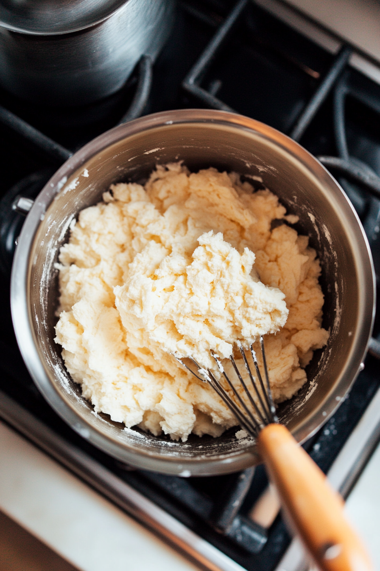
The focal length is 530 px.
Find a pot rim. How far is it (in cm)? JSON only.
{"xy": [25, 317], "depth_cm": 28.0}
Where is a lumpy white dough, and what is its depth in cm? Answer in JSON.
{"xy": [183, 295], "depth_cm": 30.1}
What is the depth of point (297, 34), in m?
0.366
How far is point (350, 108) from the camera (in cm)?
37.3
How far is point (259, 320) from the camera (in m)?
0.297
